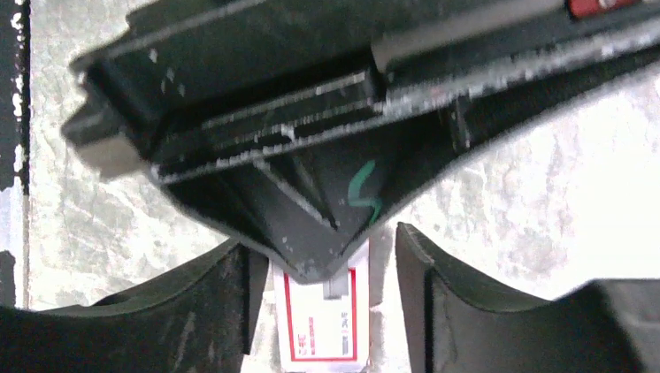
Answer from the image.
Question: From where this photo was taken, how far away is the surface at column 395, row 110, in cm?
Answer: 6.4 centimeters.

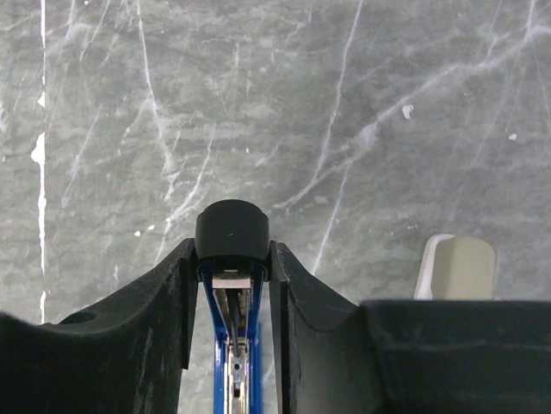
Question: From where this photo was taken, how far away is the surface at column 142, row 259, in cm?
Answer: 26.1 centimeters.

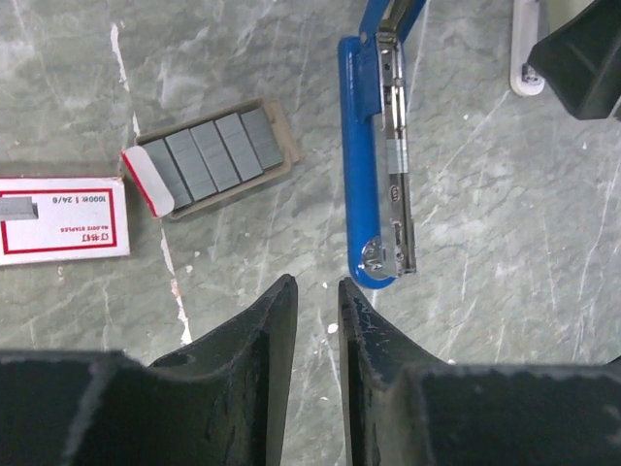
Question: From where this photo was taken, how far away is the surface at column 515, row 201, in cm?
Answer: 31.6 centimeters.

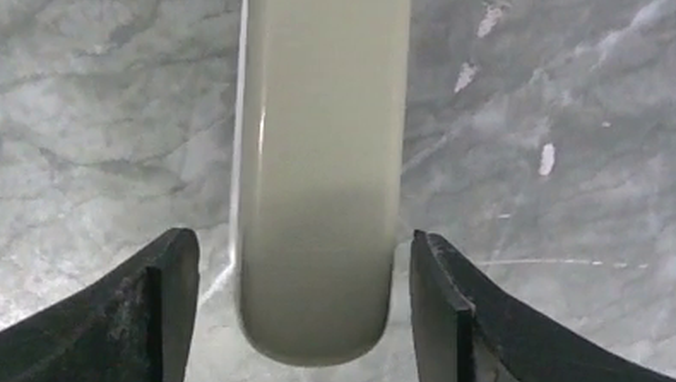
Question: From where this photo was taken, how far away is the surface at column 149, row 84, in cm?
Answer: 16.8 centimeters.

